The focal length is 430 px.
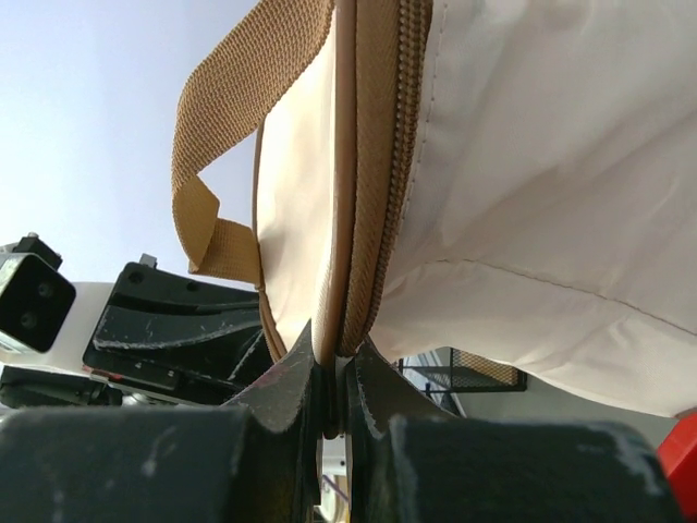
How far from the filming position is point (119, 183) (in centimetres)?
72.0

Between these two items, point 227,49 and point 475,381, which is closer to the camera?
point 227,49

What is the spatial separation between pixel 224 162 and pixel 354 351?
27.24 inches

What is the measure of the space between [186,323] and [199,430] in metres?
0.212

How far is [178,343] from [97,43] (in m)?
0.620

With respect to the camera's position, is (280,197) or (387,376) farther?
(280,197)

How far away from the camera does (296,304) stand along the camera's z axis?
0.179 m

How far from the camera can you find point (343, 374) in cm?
9.6

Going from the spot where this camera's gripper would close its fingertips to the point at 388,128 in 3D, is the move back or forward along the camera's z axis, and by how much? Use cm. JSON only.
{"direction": "back", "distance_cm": 6.4}

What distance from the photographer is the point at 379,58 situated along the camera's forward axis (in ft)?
0.266

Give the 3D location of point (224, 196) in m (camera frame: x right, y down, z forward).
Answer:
(-0.219, -0.122, 0.756)

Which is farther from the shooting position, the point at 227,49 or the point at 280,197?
the point at 280,197

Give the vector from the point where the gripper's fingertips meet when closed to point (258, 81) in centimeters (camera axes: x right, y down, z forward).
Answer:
(-2.2, -7.3, -2.8)

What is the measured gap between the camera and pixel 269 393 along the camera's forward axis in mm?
81

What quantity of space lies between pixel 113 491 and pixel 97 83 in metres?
0.784

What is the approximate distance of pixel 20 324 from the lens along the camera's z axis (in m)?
0.212

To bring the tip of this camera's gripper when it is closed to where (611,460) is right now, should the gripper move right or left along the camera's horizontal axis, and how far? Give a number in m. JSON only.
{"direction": "right", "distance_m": 0.023}

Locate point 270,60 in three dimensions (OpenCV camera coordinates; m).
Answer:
(-0.021, -0.056, 0.116)

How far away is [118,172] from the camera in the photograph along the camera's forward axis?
71.2 centimetres

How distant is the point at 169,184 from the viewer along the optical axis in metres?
0.728

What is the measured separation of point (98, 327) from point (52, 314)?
0.030 m

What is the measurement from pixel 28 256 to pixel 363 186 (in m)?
0.211

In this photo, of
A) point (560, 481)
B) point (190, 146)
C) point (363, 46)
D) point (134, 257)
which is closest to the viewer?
point (560, 481)

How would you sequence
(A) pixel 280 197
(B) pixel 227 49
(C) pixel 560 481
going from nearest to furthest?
(C) pixel 560 481
(B) pixel 227 49
(A) pixel 280 197

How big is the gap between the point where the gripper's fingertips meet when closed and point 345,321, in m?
0.049

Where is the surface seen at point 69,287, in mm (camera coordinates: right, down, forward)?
(-159, 12, 240)

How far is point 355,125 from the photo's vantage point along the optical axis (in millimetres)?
84
